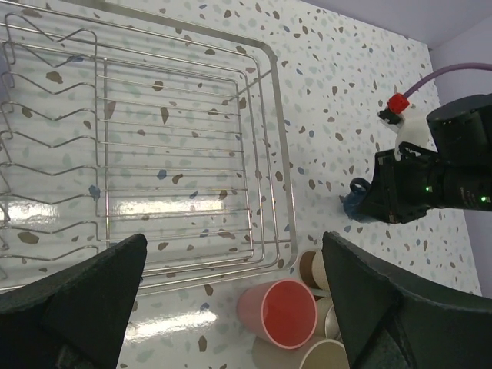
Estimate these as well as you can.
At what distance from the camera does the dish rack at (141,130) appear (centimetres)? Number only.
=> 42.0
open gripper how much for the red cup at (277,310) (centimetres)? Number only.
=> 10.4
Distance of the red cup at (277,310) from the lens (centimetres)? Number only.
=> 42.5
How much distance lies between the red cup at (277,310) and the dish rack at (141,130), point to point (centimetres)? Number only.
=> 32.1
